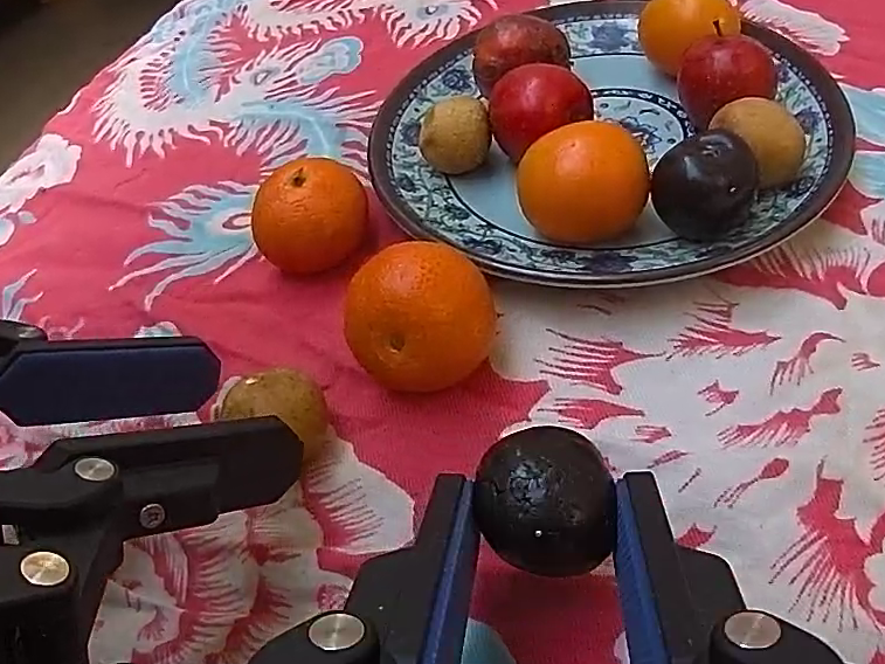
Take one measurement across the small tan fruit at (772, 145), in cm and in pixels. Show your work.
Real span ≈ 2.6 cm
Edge pixels: (734, 101), (796, 174)
Span in pixels = √((796 - 734)² + (174 - 101)²) = 96 px
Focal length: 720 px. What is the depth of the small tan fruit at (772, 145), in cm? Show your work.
Depth = focal length · real span / span in pixels = 720 · 2.6 / 96 = 19.5 cm
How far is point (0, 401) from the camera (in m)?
0.121
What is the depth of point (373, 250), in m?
0.203
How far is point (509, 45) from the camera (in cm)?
22.0
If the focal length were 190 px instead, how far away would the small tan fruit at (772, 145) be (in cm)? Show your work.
Depth = focal length · real span / span in pixels = 190 · 2.6 / 96 = 5.1 cm
